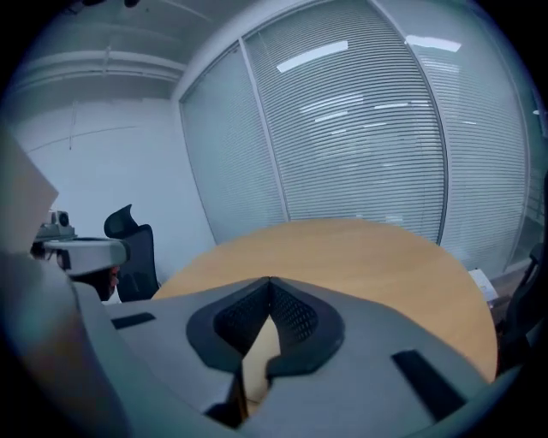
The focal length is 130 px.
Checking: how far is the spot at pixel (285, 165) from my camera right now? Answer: 33.4 inches
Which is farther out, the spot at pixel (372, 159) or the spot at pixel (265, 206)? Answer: the spot at pixel (265, 206)
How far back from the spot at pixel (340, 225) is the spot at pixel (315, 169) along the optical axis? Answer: 6.8 inches
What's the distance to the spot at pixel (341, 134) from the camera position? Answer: 24.5 inches
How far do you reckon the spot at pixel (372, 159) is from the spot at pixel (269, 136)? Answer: 26.5 inches
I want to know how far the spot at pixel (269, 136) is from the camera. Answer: 32.1 inches
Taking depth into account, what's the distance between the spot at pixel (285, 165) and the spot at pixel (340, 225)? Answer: 20.9 inches
